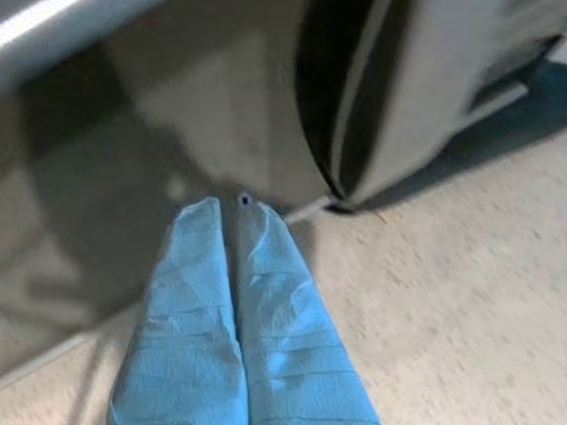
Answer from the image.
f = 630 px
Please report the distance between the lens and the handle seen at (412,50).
~17.4 cm
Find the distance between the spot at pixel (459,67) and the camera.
~19.7 cm
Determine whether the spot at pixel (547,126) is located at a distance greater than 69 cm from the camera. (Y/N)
N
